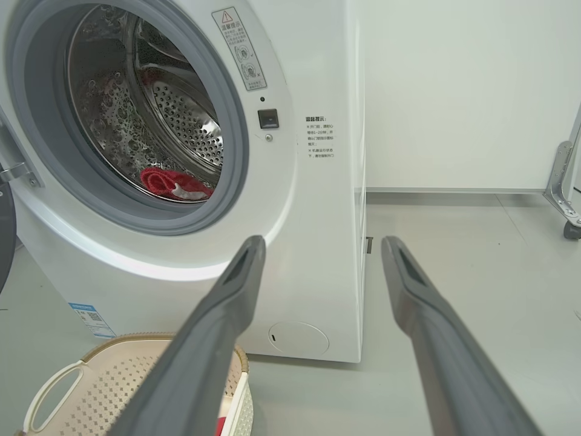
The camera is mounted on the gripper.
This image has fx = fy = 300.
The camera is separated from the spot at (295, 214) by 364 millimeters.
Measured in 3D, the distance from the spot at (564, 43) to the spot at (310, 91) is 761 millimeters.
The distance between the lens and the spot at (310, 91) is 284 millimeters.
The picture puts the spot at (236, 120) at a depth of 332 millimeters.
From the lens, the spot at (129, 189) is about 506 millimeters away.
Given the spot at (428, 297) and the spot at (564, 43), the farther one from the lens is the spot at (564, 43).
